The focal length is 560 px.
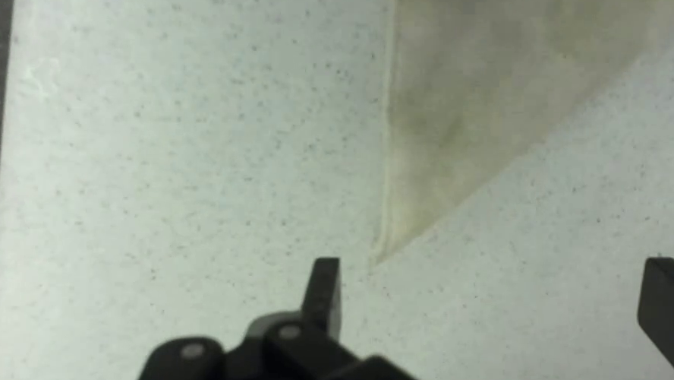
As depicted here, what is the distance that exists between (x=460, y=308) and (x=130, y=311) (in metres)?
0.186

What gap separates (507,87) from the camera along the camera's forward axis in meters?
0.237

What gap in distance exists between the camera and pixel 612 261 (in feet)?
1.024

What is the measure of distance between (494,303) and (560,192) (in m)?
0.085

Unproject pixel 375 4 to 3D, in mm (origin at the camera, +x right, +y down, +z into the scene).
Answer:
(15, -70, 212)

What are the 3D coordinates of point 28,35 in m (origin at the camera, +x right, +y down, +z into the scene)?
(-0.112, -0.056, 0.215)

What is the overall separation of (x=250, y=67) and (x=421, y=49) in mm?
69

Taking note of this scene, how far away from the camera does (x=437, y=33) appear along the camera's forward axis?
0.723 feet

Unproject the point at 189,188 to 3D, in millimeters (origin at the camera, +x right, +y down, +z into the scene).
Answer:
(-67, -1, 261)

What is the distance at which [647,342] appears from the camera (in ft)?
1.194

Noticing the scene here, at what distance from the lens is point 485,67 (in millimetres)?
231

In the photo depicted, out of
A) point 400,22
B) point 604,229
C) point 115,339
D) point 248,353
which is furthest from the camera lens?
point 115,339

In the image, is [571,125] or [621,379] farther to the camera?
[621,379]

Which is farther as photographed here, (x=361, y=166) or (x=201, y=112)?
(x=361, y=166)

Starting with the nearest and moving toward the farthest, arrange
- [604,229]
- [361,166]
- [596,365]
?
[361,166] → [604,229] → [596,365]

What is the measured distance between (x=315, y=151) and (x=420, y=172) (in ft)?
0.169

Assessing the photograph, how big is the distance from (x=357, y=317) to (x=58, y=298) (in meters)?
0.158

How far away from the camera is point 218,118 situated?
0.787 feet

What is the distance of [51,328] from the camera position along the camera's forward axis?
31.1cm

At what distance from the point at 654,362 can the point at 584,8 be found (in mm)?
286

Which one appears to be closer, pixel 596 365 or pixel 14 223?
pixel 14 223

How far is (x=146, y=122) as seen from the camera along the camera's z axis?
0.784 ft

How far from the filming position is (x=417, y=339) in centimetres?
34.3
